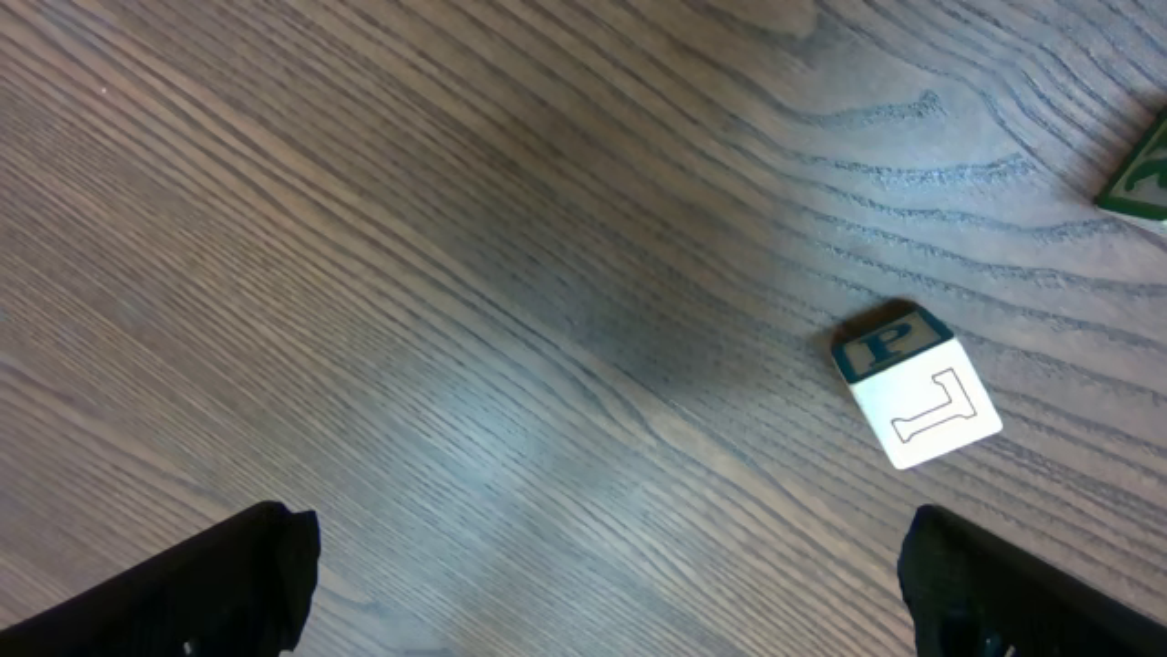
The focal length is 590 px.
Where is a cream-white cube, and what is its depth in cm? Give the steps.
Pixel: (905, 367)
Endpoints: (884, 325), (949, 450)
Apparent size = sqrt((949 - 884)**2 + (450 - 325)**2) = 141 px
Physical size ~ 3.9 cm
Distance from the camera = focal length * physical size / apparent size = 590 * 3.9 / 141 = 16.3 cm
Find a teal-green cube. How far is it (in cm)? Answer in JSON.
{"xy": [1133, 198], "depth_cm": 14.6}
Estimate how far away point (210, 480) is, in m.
0.262
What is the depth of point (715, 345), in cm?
19.6
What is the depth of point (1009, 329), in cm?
17.7
